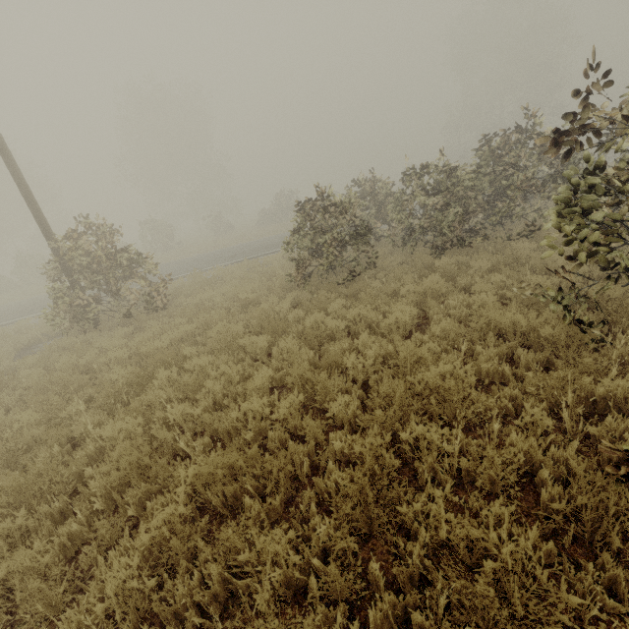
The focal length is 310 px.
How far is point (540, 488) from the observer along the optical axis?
10.3 ft

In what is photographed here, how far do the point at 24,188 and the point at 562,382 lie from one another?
42.7ft

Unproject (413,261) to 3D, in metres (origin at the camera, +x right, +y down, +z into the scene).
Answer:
(3.08, -1.64, 9.80)

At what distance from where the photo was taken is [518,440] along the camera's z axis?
334cm

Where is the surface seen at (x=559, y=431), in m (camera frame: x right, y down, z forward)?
(2.91, 1.40, 3.74)

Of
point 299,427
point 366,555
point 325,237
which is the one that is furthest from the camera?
point 325,237

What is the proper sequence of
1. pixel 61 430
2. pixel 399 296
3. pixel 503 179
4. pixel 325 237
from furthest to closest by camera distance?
pixel 503 179, pixel 325 237, pixel 399 296, pixel 61 430

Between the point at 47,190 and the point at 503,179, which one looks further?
the point at 47,190

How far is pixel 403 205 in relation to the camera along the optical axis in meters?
10.6

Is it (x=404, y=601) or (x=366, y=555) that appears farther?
(x=366, y=555)

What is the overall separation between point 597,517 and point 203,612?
347 cm

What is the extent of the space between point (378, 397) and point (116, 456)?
366 cm

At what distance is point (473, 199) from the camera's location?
9.42 metres

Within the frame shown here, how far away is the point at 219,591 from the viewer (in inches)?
109

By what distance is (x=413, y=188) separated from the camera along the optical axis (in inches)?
384

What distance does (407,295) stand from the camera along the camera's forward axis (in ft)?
24.2

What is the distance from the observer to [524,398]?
3959mm

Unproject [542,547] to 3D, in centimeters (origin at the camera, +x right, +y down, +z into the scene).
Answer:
(183, 188, 253)

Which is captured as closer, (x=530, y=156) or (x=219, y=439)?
(x=219, y=439)
